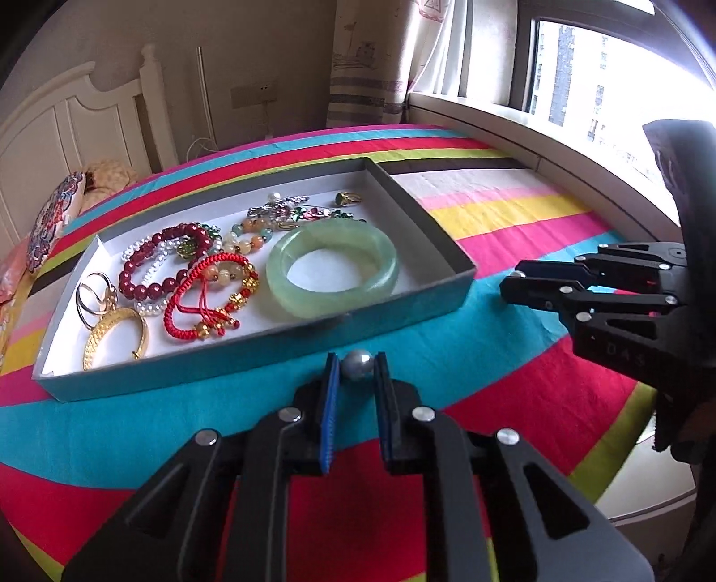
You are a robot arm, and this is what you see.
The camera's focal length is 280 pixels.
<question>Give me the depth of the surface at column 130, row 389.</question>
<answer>10.9 cm from the camera.</answer>
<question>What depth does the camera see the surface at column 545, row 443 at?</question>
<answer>Close to 9.8 cm.</answer>
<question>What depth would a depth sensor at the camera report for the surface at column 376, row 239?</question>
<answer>Somewhere near 16.8 cm.</answer>
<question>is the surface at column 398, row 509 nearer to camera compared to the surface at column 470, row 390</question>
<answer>yes</answer>
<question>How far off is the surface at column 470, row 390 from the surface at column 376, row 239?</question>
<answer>10.3 cm or so.</answer>
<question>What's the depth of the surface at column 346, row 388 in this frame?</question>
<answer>About 12.5 cm.</answer>
